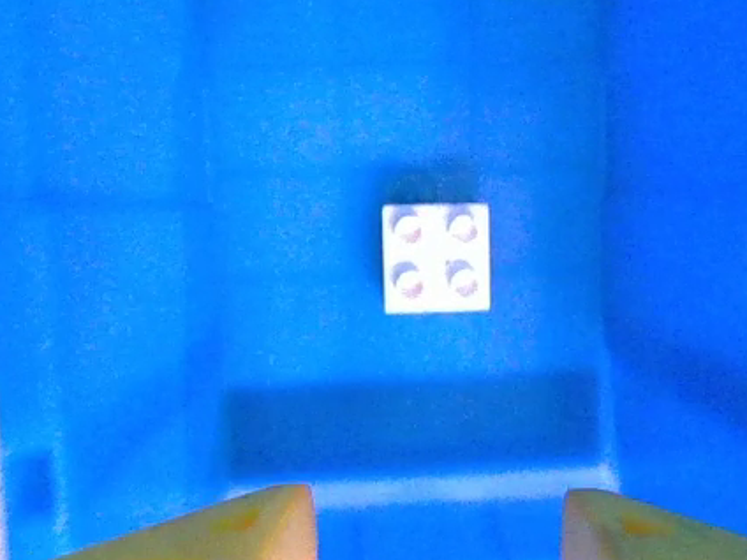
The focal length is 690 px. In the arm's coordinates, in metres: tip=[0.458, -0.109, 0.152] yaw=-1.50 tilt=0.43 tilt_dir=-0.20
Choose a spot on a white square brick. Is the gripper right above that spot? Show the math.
White square brick: pixel (434, 245)
Spot straight below the gripper: (392, 351)
Gap right in the picture ≈ 0.012 m
Gap up in the picture ≈ 0.035 m
Picture right, in the arm's axes = (cos(yaw), sin(yaw)) = (cos(-1.50), sin(-1.50)) = (0.071, -0.997)
Picture up, in the arm's axes = (-sin(yaw), cos(yaw)) = (0.997, 0.071)
Move = gap right · picture right + gap up · picture up = 0.012 · (0.071, -0.997) + 0.035 · (0.997, 0.071) = (0.036, -0.009) m
New position = tip + move = (0.458, -0.109) + (0.036, -0.009) = (0.494, -0.118) m
Length of the move = √(0.036² + (-0.009)²) = 0.037 m
Lined up (within 0.02 m)? 0.037 ≥ 0.02, so no
